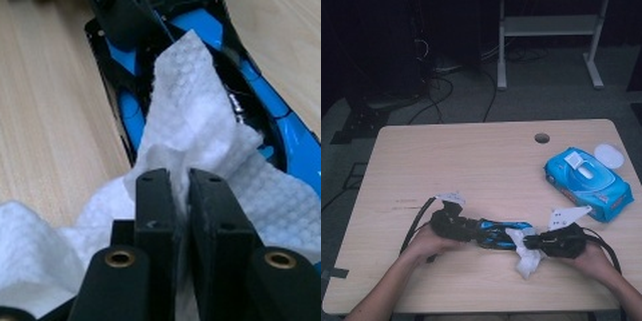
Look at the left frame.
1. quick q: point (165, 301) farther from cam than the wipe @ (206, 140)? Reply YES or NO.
NO
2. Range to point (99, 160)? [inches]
6.5 inches
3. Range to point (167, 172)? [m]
0.093 metres
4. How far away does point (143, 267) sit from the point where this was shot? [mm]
64 millimetres
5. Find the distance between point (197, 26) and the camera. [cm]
17.1 centimetres
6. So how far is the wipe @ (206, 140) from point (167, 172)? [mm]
14 millimetres
